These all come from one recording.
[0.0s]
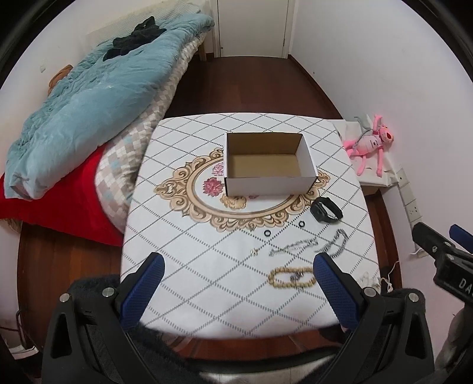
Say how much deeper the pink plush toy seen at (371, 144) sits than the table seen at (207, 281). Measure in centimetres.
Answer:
39.2 centimeters
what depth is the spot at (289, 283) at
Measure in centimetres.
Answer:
29.8 centimeters
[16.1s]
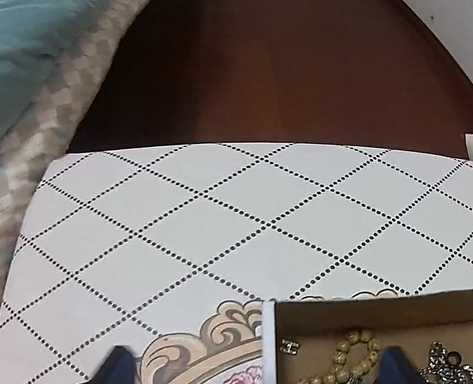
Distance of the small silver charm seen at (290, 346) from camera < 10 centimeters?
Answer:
no
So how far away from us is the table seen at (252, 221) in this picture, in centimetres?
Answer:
26.5 centimeters
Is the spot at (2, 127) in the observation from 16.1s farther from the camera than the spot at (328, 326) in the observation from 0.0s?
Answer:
yes
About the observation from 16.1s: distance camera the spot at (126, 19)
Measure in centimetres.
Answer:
59.5 centimeters
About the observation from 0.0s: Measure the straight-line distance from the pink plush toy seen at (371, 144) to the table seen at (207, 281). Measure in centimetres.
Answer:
92.6 centimeters
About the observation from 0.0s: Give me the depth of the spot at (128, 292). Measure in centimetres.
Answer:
6.6 centimeters
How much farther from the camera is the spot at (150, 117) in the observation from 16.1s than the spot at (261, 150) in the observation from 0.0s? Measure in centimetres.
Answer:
60.0 centimeters
